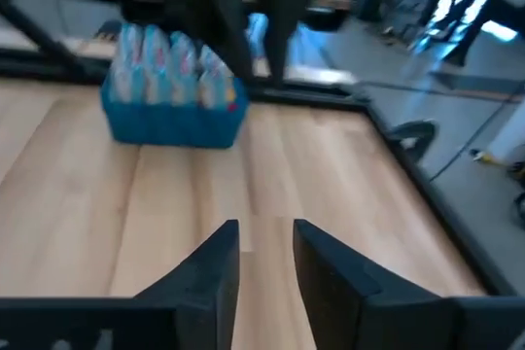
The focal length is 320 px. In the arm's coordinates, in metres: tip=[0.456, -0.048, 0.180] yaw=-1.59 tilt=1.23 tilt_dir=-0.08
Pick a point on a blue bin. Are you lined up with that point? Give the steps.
Blue bin: pixel (175, 121)
Where the gripper would land if it went straight down: below the picture
Error right in the picture ≈ -0.072 m
Error up in the picture ≈ 0.278 m
Picture right, in the arm's axes = (cos(yaw), sin(yaw)) = (cos(-1.59), sin(-1.59)) = (-0.019, -1.000)
Picture up, in the arm's axes = (-sin(yaw), cos(yaw)) = (1.000, -0.019)
Move = error right * picture right + error up * picture up = -0.072 * (-0.019, -1.000) + 0.278 * (1.000, -0.019) = (0.279, 0.067) m
New position = tip + move = (0.456, -0.048) + (0.279, 0.067) = (0.735, 0.019) m
Distance to move = sqrt(0.279^2 + 0.067^2) = 0.287 m
Lined up (within 0.02 m)? 0.287 >= 0.02, so no
